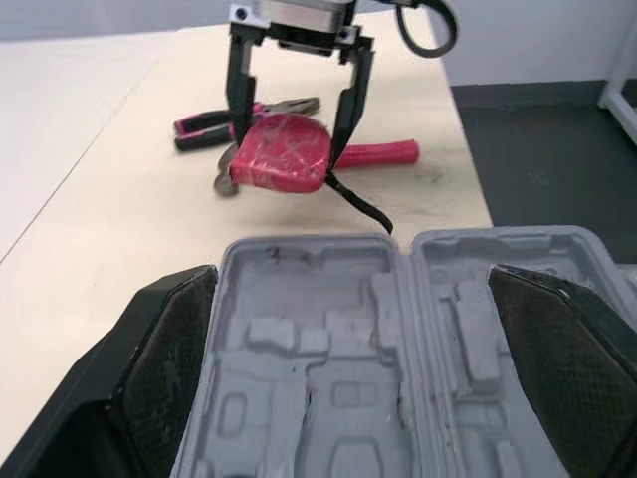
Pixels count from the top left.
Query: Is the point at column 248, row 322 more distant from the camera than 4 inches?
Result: yes
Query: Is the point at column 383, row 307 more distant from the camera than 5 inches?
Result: yes
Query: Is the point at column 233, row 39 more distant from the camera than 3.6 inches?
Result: yes
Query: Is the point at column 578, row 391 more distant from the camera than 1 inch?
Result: yes
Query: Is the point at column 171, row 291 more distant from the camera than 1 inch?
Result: yes
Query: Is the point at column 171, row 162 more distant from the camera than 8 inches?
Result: yes
